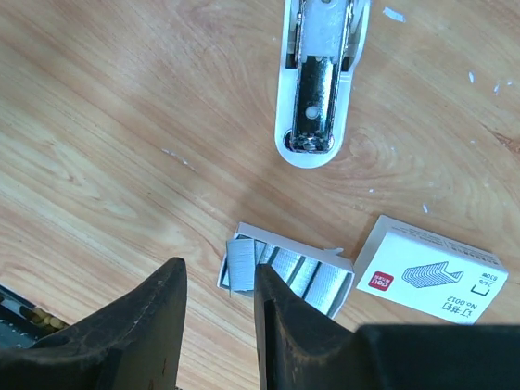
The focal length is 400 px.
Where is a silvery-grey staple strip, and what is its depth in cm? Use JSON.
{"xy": [239, 245], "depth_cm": 17.3}
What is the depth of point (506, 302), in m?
0.184
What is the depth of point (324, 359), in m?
0.041
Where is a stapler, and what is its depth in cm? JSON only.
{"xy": [323, 23], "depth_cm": 13.0}
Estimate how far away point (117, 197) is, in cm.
18.7
